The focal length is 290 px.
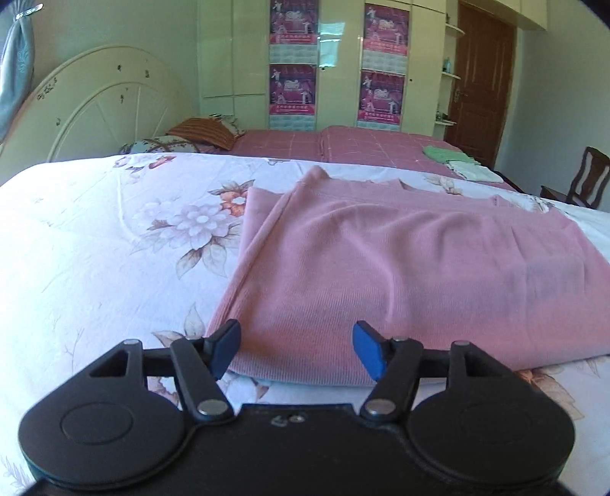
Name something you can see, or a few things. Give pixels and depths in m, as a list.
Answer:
- white headboard (103,107): 0.889 m
- brown door (480,76): 2.124 m
- floral white bedspread (95,248): 0.248 m
- pink checked cover (342,147): 1.382 m
- pink ribbed garment (400,274): 0.221 m

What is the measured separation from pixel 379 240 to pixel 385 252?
0.019m

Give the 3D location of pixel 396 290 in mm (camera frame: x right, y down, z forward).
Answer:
(75, 23, 210)

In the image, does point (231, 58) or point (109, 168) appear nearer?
point (109, 168)

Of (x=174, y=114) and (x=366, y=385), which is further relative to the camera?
(x=174, y=114)

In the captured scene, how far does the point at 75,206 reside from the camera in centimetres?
30.6

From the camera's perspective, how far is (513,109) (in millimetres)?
2258

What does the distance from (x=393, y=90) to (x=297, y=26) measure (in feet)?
3.188

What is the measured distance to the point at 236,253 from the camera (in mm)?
254

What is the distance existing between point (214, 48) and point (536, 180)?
3379 millimetres

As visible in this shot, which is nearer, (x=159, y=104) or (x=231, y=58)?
(x=159, y=104)

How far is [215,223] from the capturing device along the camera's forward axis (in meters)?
0.290

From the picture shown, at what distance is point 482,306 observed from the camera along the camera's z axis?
0.199 meters

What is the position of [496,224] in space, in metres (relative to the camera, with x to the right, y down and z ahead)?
(0.240, -0.043, 0.283)

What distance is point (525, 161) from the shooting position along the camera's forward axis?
2281 millimetres

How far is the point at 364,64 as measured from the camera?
6.248ft

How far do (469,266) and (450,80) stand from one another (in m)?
3.073

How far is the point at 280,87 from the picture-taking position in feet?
6.729
